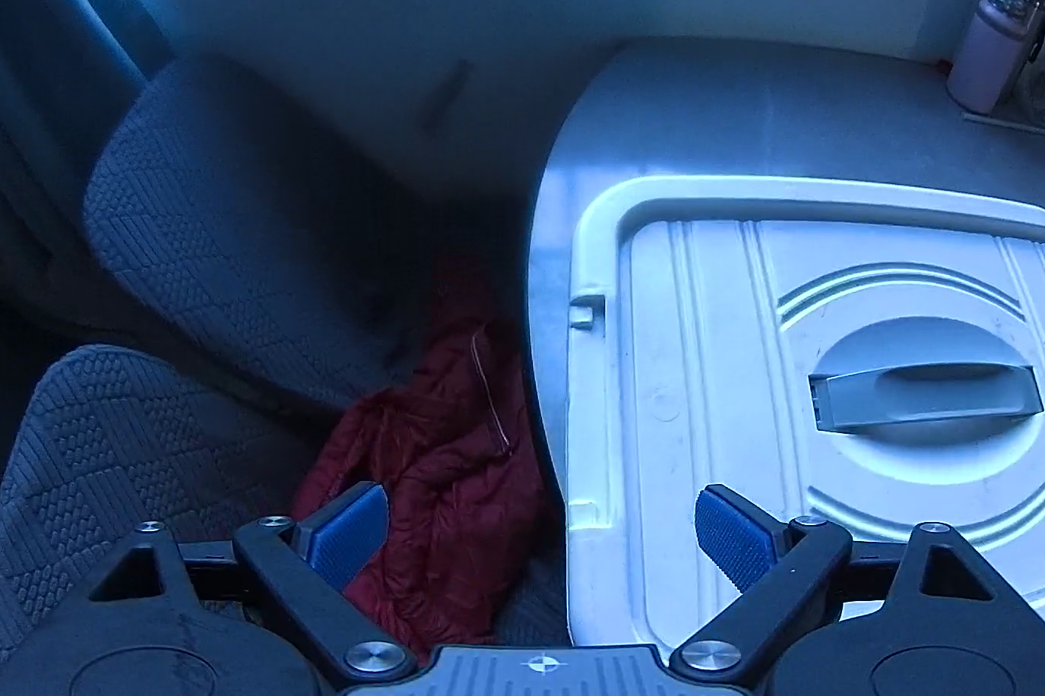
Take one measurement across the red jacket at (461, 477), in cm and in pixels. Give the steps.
True size ≈ 24.8 cm
Edge pixels: (355, 404), (533, 527)
Apparent size = √((533 - 355)² + (527 - 404)²) = 216 px
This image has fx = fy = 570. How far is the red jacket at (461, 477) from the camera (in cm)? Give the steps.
Distance from the camera = focal length · true size / apparent size = 570 · 24.8 / 216 = 65.4 cm
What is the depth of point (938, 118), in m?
0.579
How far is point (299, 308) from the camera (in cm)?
62.5
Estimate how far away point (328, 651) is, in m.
0.061
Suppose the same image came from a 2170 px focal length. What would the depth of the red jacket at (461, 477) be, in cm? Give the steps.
Distance from the camera = focal length · true size / apparent size = 2170 · 24.8 / 216 = 249.1 cm
